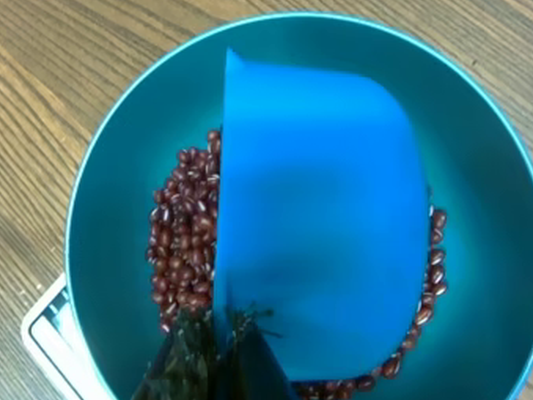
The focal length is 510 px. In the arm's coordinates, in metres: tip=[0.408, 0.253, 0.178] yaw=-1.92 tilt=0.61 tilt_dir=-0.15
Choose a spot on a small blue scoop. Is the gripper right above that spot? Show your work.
Small blue scoop: pixel (321, 262)
Spot straight below the gripper: (276, 279)
Error right in the image ≈ 0.018 m
Error up in the image ≈ 0.015 m
Image right, in the arm's axes = (cos(yaw), sin(yaw)) = (cos(-1.92), sin(-1.92)) = (-0.342, -0.940)
Image up, in the arm's axes = (-sin(yaw), cos(yaw)) = (0.940, -0.342)
Move = error right × image right + error up × image up = 0.018 × (-0.342, -0.940) + 0.015 × (0.940, -0.342) = (0.008, -0.022) m
New position = tip + move = (0.408, 0.253) + (0.008, -0.022) = (0.416, 0.231) m
Length of the move = √(0.008² + (-0.022)²) = 0.023 m
Lined up (within 0.02 m)? 0.023 ≥ 0.02, so no
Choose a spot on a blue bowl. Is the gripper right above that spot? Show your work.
Blue bowl: pixel (450, 394)
Spot straight below the gripper: (276, 279)
Error right in the image ≈ 0.065 m
Error up in the image ≈ -0.034 m
Image right, in the arm's axes = (cos(yaw), sin(yaw)) = (cos(-1.92), sin(-1.92)) = (-0.342, -0.940)
Image up, in the arm's axes = (-sin(yaw), cos(yaw)) = (0.940, -0.342)
Move = error right × image right + error up × image up = 0.065 × (-0.342, -0.940) + (-0.034) × (0.940, -0.342) = (-0.054, -0.049) m
New position = tip + move = (0.408, 0.253) + (-0.054, -0.049) = (0.354, 0.204) m
Length of the move = √((-0.054)² + (-0.049)²) = 0.073 m
Lined up (within 0.02 m)? 0.073 ≥ 0.02, so no
